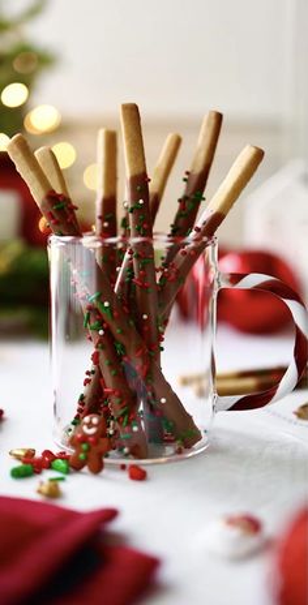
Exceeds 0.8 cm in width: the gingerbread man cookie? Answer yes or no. Yes.
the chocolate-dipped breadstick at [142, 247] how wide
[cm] 1.0 cm.
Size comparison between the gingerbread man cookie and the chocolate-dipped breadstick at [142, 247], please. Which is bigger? The chocolate-dipped breadstick.
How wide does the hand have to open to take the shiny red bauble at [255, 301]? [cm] 6.2 cm.
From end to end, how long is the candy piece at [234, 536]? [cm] 2.4 cm.
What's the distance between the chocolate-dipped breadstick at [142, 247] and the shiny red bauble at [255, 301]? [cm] 41.2 cm.
